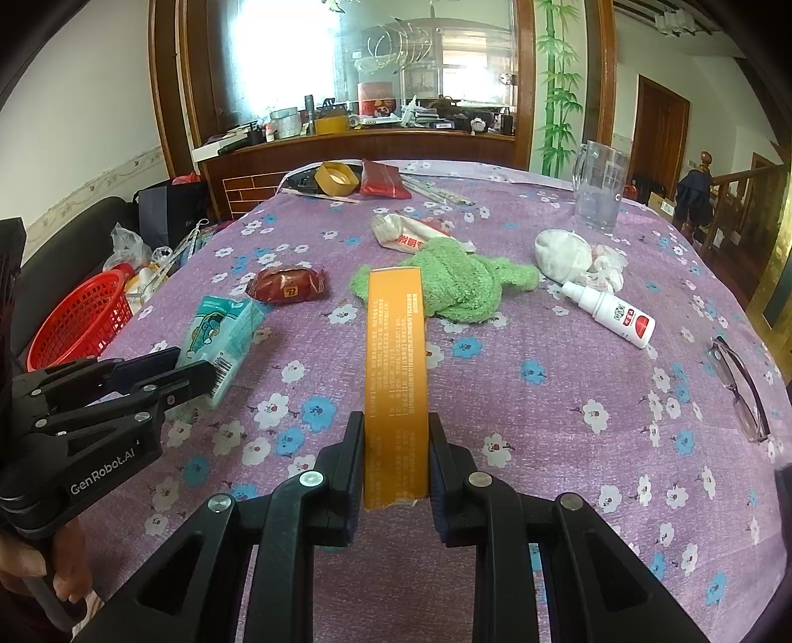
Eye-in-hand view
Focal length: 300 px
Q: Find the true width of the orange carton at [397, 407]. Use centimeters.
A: 2.3 centimeters
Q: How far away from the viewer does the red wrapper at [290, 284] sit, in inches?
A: 9.8 inches
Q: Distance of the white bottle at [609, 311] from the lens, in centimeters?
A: 21.6 centimeters
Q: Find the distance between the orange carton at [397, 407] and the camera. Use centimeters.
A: 10.8 centimeters
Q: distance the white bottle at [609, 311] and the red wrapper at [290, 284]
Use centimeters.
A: 28.1 centimeters
